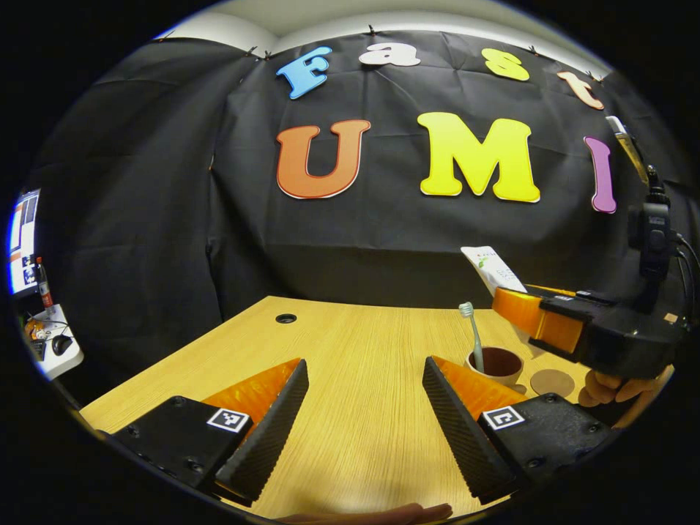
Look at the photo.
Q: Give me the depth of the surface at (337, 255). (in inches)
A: About 24.2 inches
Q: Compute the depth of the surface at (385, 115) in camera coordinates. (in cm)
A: About 56.6 centimetres
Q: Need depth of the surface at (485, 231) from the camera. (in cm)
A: About 51.3 centimetres
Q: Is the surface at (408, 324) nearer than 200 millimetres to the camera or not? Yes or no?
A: No
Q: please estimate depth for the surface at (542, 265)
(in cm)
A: About 48.0 centimetres
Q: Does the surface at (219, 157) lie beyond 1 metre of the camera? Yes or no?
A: No
